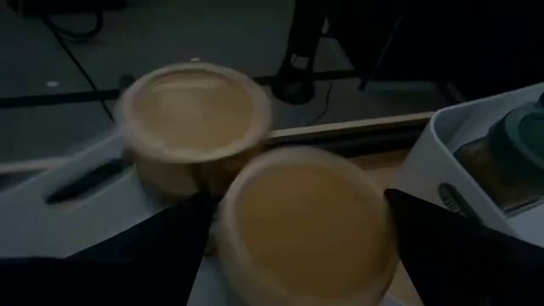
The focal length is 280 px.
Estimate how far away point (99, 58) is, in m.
1.488
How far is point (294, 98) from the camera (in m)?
1.450
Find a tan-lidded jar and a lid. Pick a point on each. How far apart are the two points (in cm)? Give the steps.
Tan-lidded jar: pixel (195, 117), depth ≈ 10.7 cm
Lid: pixel (516, 139), depth ≈ 13.1 cm
Difference across the image ≈ 14.7 cm
Depth difference = 13.1 − 10.7 = 2.4 cm
Distance = √(difference across the image² + depth difference²) = √(14.7² + 2.4²) = 14.9 cm
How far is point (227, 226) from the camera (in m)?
0.085
